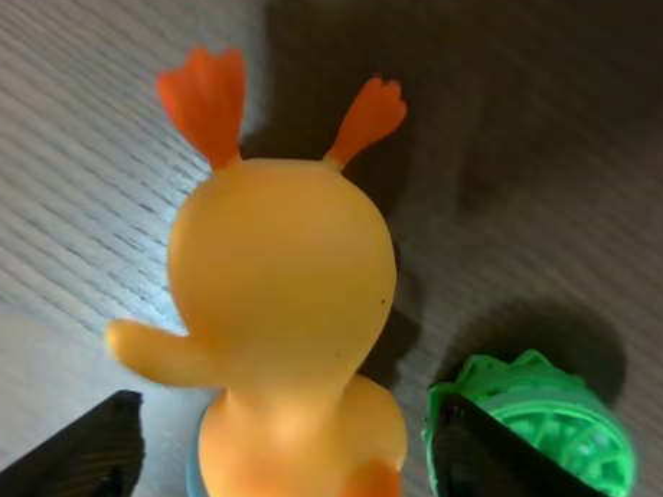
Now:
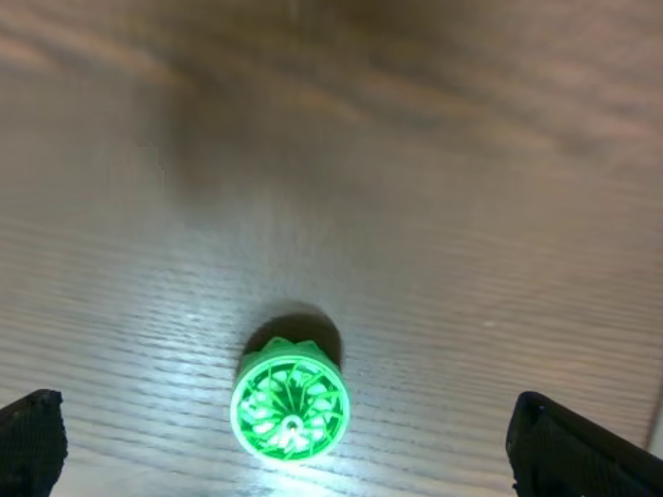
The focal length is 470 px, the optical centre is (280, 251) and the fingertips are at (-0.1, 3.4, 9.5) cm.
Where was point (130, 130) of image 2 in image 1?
out of view
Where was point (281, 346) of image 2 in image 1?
[554, 377]
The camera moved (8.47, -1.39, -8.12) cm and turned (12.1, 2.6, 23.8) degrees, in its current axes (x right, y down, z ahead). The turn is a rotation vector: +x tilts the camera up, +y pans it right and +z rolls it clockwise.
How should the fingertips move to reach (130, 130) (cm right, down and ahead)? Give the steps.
In image 1: out of view, so can't triangulate
Estimated depth ≈ 19.8 cm
Right of the camera = (x − centre x) × depth / focal length = (130 − 280) × 19.8 / 470 = -6.3 cm
Down from the camera = (y − centre y) × depth / focal length = (130 − 251) × 19.8 / 470 = -5.1 cm
Offset = (right, down, depth) − fingertips = (-6.3, -5.1, 19.8) − (-0.1, 3.4, 9.5) = (-6.2, -8.5, 10.3) cm
Would closing now pinch that exact spot? no
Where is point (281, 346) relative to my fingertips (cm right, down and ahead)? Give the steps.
In image 1: (554, 377)
Lens distortion: small
With the camera's turn undone = (554, 377) rotated by (-12.1, -2.6, -23.8) degrees = (589, 358)
Shift in x = 589 − 281 = 308 px
Pixels from centre = 589 − 280 = 309 px
Depth = (focal length × move right − pixels from centre × move ahead) / shift = (470 × 8.47 − 309 × (-8.12)) / 308 = (3980.9 − (-2509.08)) / 308 = 6489.98 / 308 = 21.1 cm
Right of the camera = (x − centre x) × depth / focal length = (281 − 280) × 21.1 / 470 = 0.0 cm
Down from the camera = (y − centre y) × depth / focal length = (346 − 251) × 21.1 / 470 = 4.3 cm
Offset = (right, down, depth) − fingertips = (0.0, 4.3, 21.1) − (-0.1, 3.4, 9.5) = (0.1, 0.9, 11.6) cm
Would closing now pinch that exact spot? no
